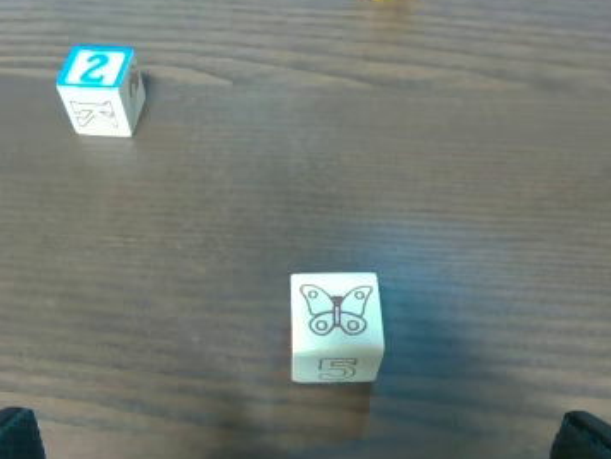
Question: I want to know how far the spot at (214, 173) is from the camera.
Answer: 10.2 inches

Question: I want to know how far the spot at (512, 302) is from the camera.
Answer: 8.8 inches

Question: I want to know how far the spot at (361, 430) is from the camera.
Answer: 7.6 inches

